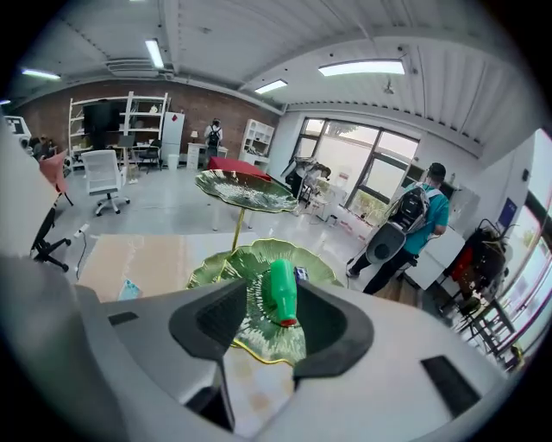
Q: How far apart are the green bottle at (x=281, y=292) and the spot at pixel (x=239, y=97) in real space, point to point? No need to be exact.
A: around 5.3 meters
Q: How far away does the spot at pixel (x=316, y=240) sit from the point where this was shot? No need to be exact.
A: around 2.2 meters
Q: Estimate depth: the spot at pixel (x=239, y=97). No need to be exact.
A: around 3.3 meters
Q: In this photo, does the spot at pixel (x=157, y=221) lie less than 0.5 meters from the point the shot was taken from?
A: no
